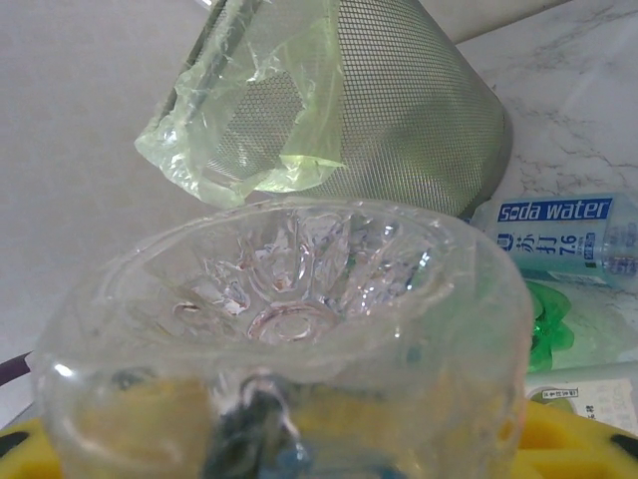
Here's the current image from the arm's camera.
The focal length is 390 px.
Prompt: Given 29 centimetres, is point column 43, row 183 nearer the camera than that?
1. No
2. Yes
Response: 1

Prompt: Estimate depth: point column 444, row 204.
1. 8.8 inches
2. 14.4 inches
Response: 2

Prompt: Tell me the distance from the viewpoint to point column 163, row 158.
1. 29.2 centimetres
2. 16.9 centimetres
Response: 1

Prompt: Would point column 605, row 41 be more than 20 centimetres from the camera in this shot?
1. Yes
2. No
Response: 1

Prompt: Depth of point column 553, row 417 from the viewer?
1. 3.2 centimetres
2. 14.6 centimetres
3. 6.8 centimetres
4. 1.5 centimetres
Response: 3

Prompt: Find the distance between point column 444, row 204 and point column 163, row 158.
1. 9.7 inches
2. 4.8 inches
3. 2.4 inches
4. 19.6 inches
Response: 1

